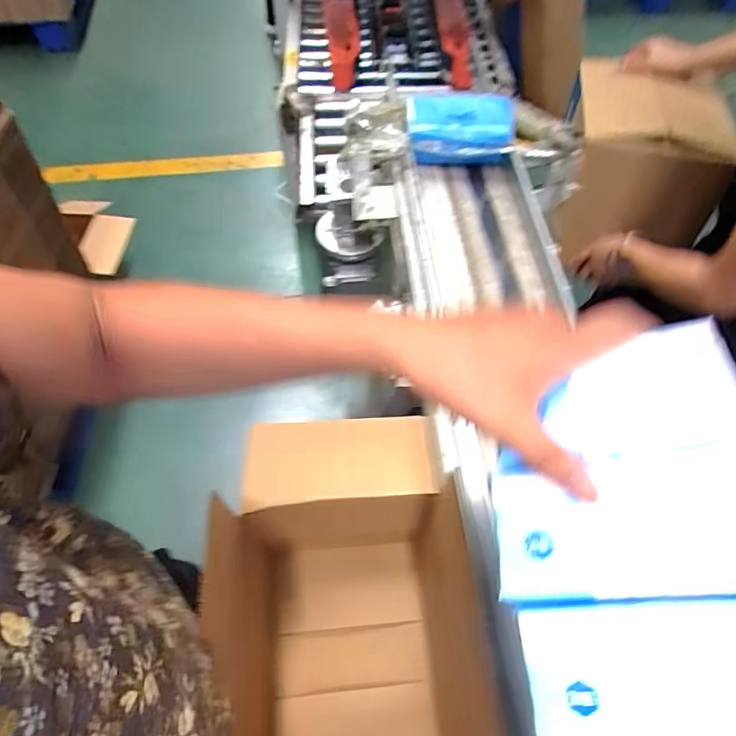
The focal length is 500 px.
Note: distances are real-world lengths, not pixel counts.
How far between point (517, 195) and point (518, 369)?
2.028ft

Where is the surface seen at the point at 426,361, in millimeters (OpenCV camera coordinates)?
(33, -4, 277)

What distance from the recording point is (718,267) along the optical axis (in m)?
0.686

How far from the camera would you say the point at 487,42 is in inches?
72.48

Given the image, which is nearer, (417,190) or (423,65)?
(417,190)

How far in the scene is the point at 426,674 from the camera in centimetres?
73.5

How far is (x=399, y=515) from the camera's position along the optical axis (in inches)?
27.52

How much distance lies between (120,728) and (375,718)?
0.602 meters

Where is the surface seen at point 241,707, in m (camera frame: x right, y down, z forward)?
(-0.182, 0.488, 0.712)

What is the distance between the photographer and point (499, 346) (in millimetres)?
277

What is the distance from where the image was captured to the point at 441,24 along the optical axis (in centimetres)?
168.4

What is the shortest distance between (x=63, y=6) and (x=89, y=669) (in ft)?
9.153

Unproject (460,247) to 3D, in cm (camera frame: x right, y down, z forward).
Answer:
(13.9, -18.1, 74.5)

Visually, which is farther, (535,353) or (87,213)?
(87,213)

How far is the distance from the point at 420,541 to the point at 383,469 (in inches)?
6.59

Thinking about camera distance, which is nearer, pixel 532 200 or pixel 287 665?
pixel 287 665

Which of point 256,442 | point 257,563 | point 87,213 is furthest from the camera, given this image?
point 87,213

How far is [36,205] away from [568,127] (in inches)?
42.42

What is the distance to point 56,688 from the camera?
0.679 ft

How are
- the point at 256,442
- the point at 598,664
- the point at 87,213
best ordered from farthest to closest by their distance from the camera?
the point at 87,213 → the point at 256,442 → the point at 598,664

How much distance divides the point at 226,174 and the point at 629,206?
163.8 centimetres

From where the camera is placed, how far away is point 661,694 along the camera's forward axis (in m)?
0.218

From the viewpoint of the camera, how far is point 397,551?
818mm
